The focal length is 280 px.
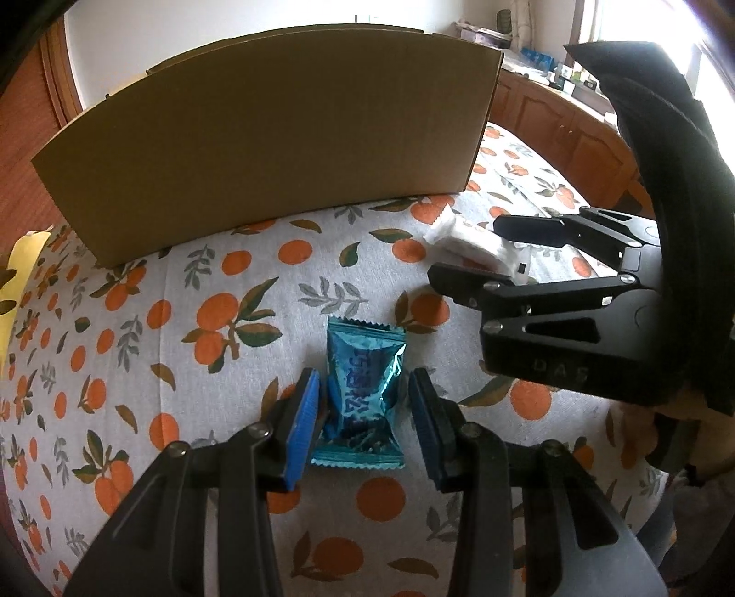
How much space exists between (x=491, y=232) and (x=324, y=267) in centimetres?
10.8

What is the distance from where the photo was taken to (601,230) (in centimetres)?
10.6

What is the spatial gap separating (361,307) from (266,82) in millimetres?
128

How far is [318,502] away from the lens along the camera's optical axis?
0.10 metres

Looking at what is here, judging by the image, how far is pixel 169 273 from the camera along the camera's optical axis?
155 millimetres

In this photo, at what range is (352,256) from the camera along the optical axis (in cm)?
16.6

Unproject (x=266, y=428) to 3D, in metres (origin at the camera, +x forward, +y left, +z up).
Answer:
(0.077, 0.031, -0.038)

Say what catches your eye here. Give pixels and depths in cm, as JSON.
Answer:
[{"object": "teal foil snack packet", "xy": [362, 391], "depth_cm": 11.0}, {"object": "white bar", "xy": [459, 241], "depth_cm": 15.9}, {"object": "tall brown cardboard box", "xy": [275, 152], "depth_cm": 13.7}, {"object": "orange-print tablecloth", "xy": [137, 321], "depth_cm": 13.5}]

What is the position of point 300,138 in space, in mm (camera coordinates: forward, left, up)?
(135, 36, 92)

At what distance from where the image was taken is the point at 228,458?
6.2cm

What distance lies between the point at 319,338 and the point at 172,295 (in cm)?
10.1

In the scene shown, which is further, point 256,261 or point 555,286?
point 256,261

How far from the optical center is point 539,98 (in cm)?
90.9

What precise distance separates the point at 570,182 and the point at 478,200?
1280 millimetres

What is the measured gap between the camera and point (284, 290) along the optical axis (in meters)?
0.15

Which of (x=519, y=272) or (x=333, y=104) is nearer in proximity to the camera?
(x=333, y=104)

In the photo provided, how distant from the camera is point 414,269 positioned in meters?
0.16
